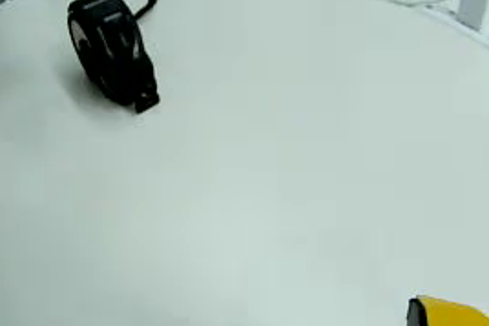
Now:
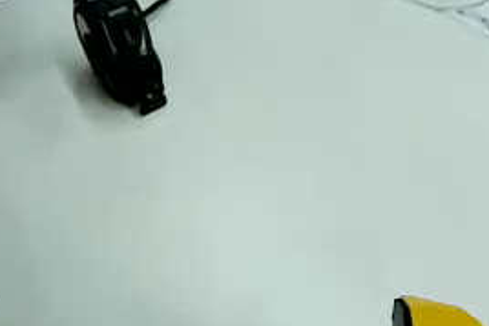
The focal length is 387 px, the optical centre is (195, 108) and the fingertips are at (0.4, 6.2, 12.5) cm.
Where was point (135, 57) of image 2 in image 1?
[129, 60]
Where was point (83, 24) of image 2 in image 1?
[78, 31]
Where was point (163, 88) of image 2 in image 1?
[156, 88]
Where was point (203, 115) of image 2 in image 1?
[194, 115]
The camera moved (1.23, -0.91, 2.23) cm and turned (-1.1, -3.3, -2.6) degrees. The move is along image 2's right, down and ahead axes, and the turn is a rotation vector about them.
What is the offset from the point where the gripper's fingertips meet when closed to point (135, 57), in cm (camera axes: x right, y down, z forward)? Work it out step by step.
Same point in image 1: (129, 60)
Lens distortion: small
With the camera's turn undone = (129, 60) rotated by (1.1, 3.3, 2.6) degrees = (154, 50)
Shift in x = 154 - 135 = 19 px
Pixels from centre = 154 - 195 = -41 px
Depth = (focal length * move right - pixels from centre * move ahead) / shift = (387 * 1.23 - (-41) * 2.23) / 19 = (476.01 - (-91.43)) / 19 = 567.44 / 19 = 29.9 cm
Right of the camera = (x - centre x) * depth / focal length = (135 - 195) * 29.9 / 387 = -4.6 cm
Down from the camera = (y - centre y) * depth / focal length = (57 - 108) * 29.9 / 387 = -3.9 cm
Offset = (right, down, depth) - fingertips = (-4.6, -3.9, 29.9) - (0.4, 6.2, 12.5) = (-5.0, -10.1, 17.4) cm
Between the fingers? no
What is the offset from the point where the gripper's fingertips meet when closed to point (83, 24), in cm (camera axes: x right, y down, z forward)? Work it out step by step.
Same point in image 1: (78, 31)
Lens distortion: small
With the camera's turn undone = (78, 31) rotated by (1.1, 3.3, 2.6) degrees = (105, 20)
Shift in x = 105 - 83 = 22 px
Pixels from centre = 105 - 195 = -90 px
Depth = (focal length * move right - pixels from centre * move ahead) / shift = (387 * 1.23 - (-90) * 2.23) / 22 = (476.01 - (-200.7)) / 22 = 676.71 / 22 = 30.8 cm
Right of the camera ~ -9.4 cm
Down from the camera ~ -7.1 cm
Offset = (right, down, depth) - fingertips = (-9.4, -7.1, 30.8) - (0.4, 6.2, 12.5) = (-9.8, -13.3, 18.3) cm
Between the fingers? no
